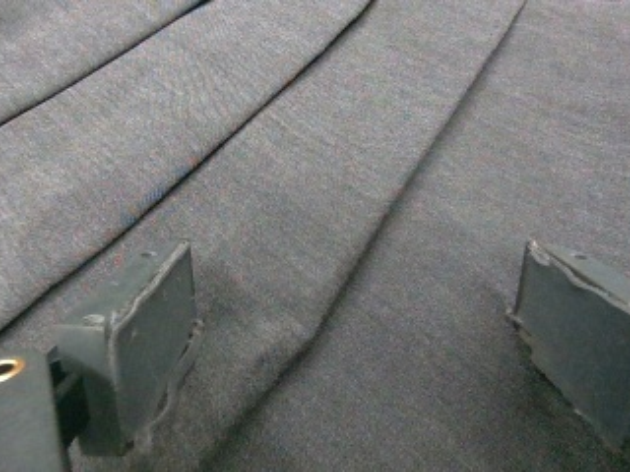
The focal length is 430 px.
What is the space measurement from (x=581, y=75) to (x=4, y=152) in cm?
19.2

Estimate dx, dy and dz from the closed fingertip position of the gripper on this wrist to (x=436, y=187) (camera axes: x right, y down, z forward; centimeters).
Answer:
(2.6, -2.0, 1.1)

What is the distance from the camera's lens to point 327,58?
0.152m

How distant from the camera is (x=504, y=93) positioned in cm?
14.3

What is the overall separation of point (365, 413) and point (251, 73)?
0.114 meters

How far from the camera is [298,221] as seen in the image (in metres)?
0.117

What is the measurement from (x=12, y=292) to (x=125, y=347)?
2.17 inches

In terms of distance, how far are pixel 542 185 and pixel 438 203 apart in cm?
3.1

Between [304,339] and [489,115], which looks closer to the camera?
[304,339]

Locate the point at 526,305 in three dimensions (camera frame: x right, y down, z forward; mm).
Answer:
(41, 14, 83)

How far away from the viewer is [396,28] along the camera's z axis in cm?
16.0

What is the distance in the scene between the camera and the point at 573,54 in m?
0.152

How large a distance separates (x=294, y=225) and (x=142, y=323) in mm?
56

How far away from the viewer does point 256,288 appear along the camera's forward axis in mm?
107

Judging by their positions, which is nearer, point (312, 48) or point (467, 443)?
point (467, 443)

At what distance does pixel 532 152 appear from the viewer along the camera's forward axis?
129 millimetres

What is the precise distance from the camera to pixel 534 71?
14.9cm

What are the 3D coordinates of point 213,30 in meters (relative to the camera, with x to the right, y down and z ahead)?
(-0.038, -0.077, 0.160)

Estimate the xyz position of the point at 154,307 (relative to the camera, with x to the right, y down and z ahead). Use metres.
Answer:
(-0.027, 0.012, 0.071)

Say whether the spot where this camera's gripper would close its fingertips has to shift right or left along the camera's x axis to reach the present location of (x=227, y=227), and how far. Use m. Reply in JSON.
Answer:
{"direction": "left", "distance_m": 0.033}

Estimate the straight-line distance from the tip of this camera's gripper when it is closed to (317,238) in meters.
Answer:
0.010

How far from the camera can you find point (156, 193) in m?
0.123

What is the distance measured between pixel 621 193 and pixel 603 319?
0.072 meters

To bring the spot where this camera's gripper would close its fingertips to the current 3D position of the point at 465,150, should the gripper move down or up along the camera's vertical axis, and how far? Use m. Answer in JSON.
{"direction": "up", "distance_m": 0.033}
